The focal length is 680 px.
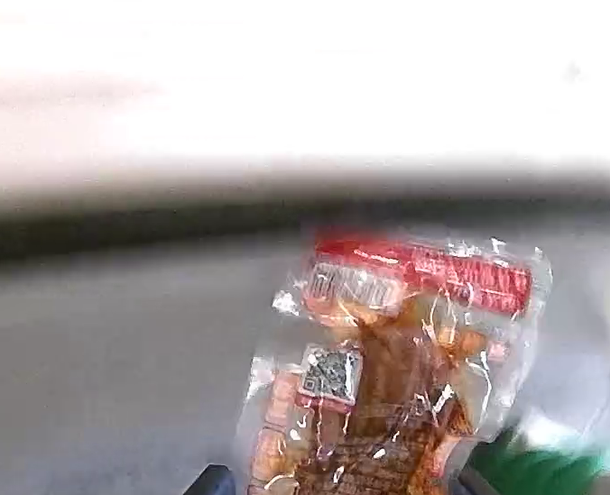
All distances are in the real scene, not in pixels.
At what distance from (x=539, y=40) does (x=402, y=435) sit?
198 mm

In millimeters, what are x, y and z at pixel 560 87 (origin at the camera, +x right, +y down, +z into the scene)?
(100, -66, 251)

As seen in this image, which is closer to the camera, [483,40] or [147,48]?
[147,48]

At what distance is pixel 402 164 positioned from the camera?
20.4 cm

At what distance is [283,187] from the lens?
0.626 ft

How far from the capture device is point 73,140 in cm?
17.4

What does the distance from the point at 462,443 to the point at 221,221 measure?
9.2 centimetres

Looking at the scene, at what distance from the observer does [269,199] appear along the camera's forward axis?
190mm

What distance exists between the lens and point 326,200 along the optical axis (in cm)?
19.7

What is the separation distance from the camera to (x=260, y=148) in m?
0.190

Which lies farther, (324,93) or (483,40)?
(483,40)

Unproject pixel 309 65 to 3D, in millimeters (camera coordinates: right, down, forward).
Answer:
(1, -59, 213)

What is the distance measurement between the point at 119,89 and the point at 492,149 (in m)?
0.120

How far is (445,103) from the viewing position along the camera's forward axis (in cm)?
22.2

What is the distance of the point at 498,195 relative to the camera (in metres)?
0.218

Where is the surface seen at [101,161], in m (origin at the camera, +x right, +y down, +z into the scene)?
(-0.054, -0.023, 0.173)

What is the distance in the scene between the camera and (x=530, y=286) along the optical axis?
0.148m

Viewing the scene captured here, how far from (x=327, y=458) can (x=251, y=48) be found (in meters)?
0.133

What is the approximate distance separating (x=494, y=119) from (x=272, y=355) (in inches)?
5.13

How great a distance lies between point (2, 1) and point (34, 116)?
54 millimetres
